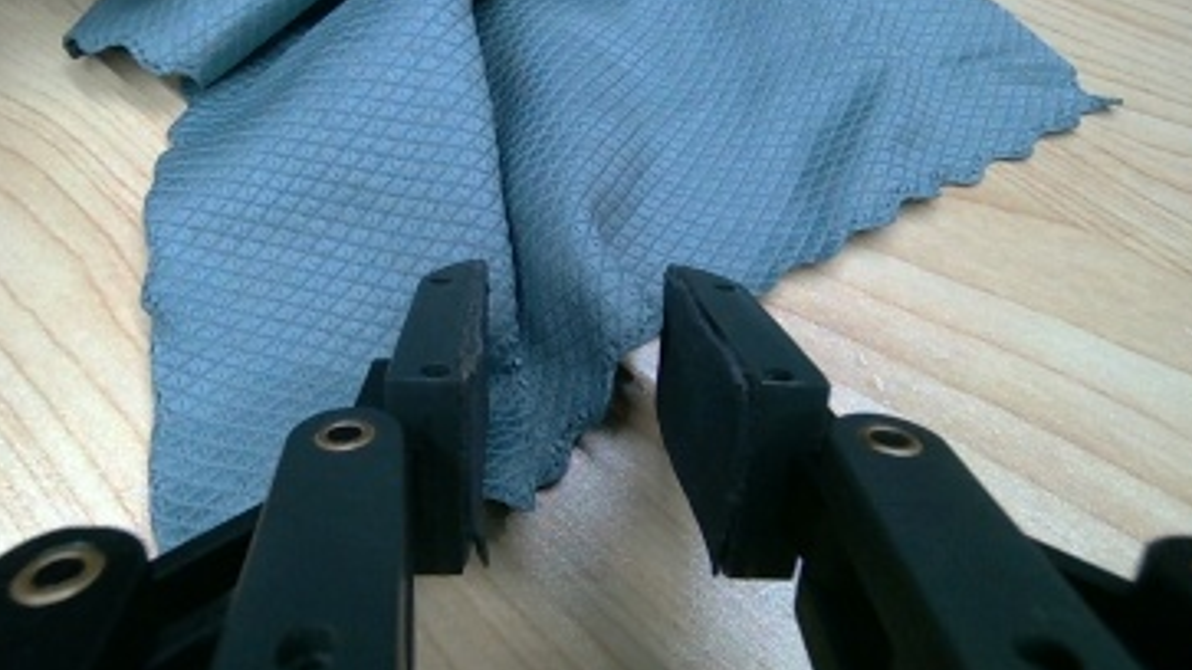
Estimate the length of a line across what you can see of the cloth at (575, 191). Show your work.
Real size ≈ 16.1 cm
Endpoints: (149, 235), (1027, 145)
Size in pixels = √((1027 − 149)² + (235 − 145)²) = 883 px
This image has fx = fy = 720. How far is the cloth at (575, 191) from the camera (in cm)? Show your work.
Depth = focal length × real size ÷ size in pixels = 720 × 16.1 ÷ 883 = 13.1 cm
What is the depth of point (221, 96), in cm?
13.8
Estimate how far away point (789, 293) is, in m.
0.117
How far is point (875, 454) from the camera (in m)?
0.065
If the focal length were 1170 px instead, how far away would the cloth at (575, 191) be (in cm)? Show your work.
Depth = focal length × real size ÷ size in pixels = 1170 × 16.1 ÷ 883 = 21.3 cm
